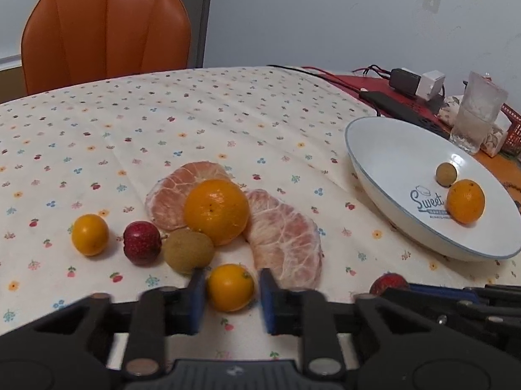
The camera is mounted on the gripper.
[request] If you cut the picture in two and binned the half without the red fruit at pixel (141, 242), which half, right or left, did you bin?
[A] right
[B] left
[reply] A
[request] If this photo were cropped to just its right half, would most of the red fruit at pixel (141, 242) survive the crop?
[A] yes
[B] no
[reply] B
